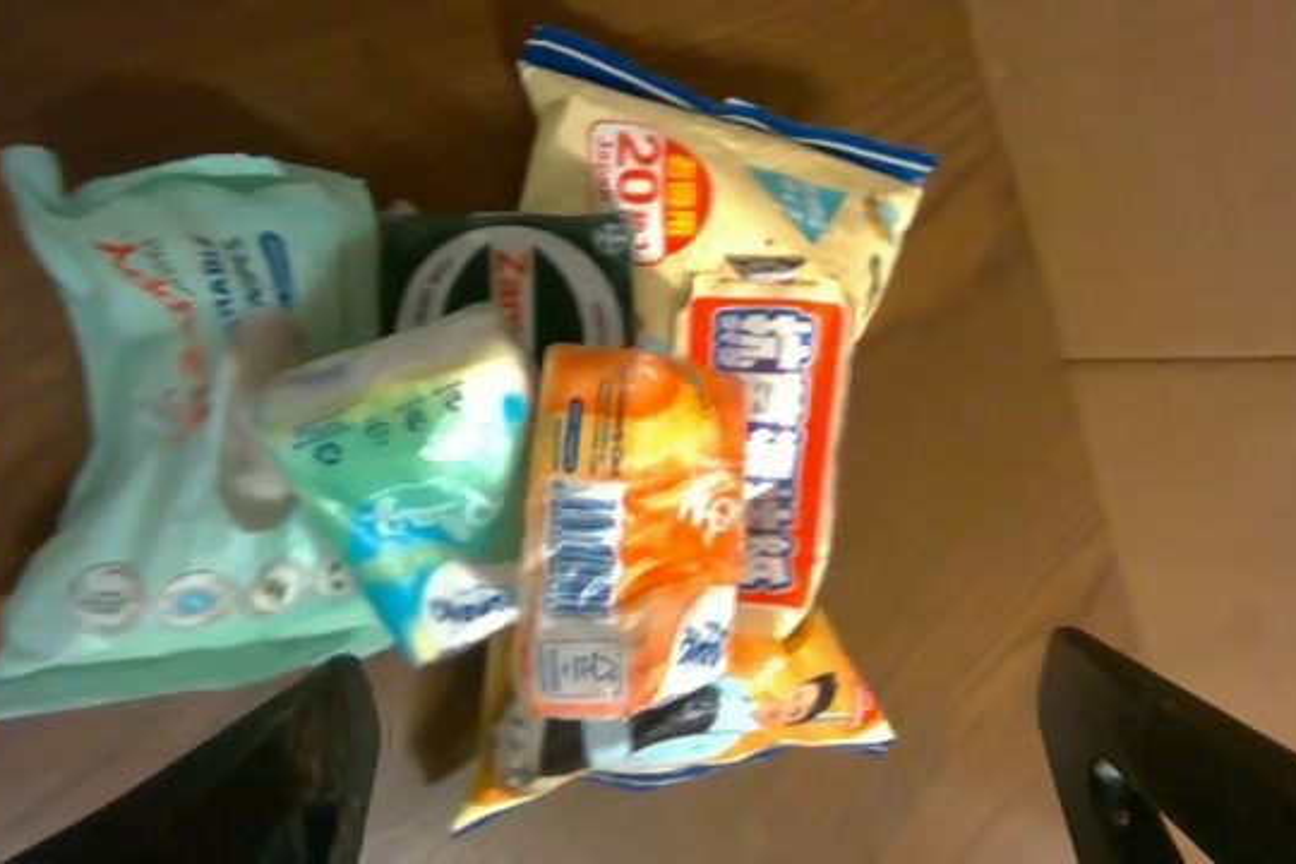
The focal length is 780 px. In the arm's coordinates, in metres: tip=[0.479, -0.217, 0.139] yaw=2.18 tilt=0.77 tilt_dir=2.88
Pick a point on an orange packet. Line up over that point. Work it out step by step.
Orange packet: pixel (625, 541)
Where the gripper would land: (449, 603)
Gap right in the image ≈ 0.026 m
Gap up in the image ≈ 0.015 m
Image right, in the arm's axes = (cos(yaw), sin(yaw)) = (cos(2.18), sin(2.18)) = (-0.572, 0.820)
Image up, in the arm's axes = (-sin(yaw), cos(yaw)) = (-0.820, -0.572)
Move = gap right × image right + gap up × image up = 0.026 × (-0.572, 0.820) + 0.015 × (-0.820, -0.572) = (-0.027, 0.013) m
New position = tip + move = (0.479, -0.217) + (-0.027, 0.013) = (0.452, -0.204) m
Length of the move = √((-0.027)² + 0.013²) = 0.030 m
Lined up to begin with (within 0.02 m)? 0.030 ≥ 0.02, so no
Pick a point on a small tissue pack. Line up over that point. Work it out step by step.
Small tissue pack: pixel (397, 481)
Where the gripper would land: (449, 603)
Gap right in the image ≈ -0.012 m
Gap up in the image ≈ 0.026 m
Image right, in the arm's axes = (cos(yaw), sin(yaw)) = (cos(2.18), sin(2.18)) = (-0.572, 0.820)
Image up, in the arm's axes = (-sin(yaw), cos(yaw)) = (-0.820, -0.572)
Move = gap right × image right + gap up × image up = -0.012 × (-0.572, 0.820) + 0.026 × (-0.820, -0.572) = (-0.014, -0.025) m
New position = tip + move = (0.479, -0.217) + (-0.014, -0.025) = (0.465, -0.242) m
Length of the move = √((-0.014)² + (-0.025)²) = 0.029 m
Lined up to begin with (within 0.02 m)? 0.029 ≥ 0.02, so no
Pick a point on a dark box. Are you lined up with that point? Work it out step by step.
Dark box: pixel (505, 274)
Where the gripper would land: (449, 603)
Gap right in the image ≈ 0.010 m
Gap up in the image ≈ 0.071 m
Image right, in the arm's axes = (cos(yaw), sin(yaw)) = (cos(2.18), sin(2.18)) = (-0.572, 0.820)
Image up, in the arm's axes = (-sin(yaw), cos(yaw)) = (-0.820, -0.572)
Move = gap right × image right + gap up × image up = 0.010 × (-0.572, 0.820) + 0.071 × (-0.820, -0.572) = (-0.064, -0.032) m
New position = tip + move = (0.479, -0.217) + (-0.064, -0.032) = (0.415, -0.249) m
Length of the move = √((-0.064)² + (-0.032)²) = 0.072 m
Lined up (within 0.02 m)? 0.072 ≥ 0.02, so no
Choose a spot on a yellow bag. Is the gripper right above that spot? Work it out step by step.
Yellow bag: pixel (745, 265)
Where the gripper would land: (449, 603)
Gap right in the image ≈ 0.079 m
Gap up in the image ≈ 0.084 m
Image right, in the arm's axes = (cos(yaw), sin(yaw)) = (cos(2.18), sin(2.18)) = (-0.572, 0.820)
Image up, in the arm's axes = (-sin(yaw), cos(yaw)) = (-0.820, -0.572)
Move = gap right × image right + gap up × image up = 0.079 × (-0.572, 0.820) + 0.084 × (-0.820, -0.572) = (-0.114, 0.017) m
New position = tip + move = (0.479, -0.217) + (-0.114, 0.017) = (0.365, -0.200) m
Length of the move = √((-0.114)² + 0.017²) = 0.115 m
Lined up (within 0.02 m)? 0.115 ≥ 0.02, so no
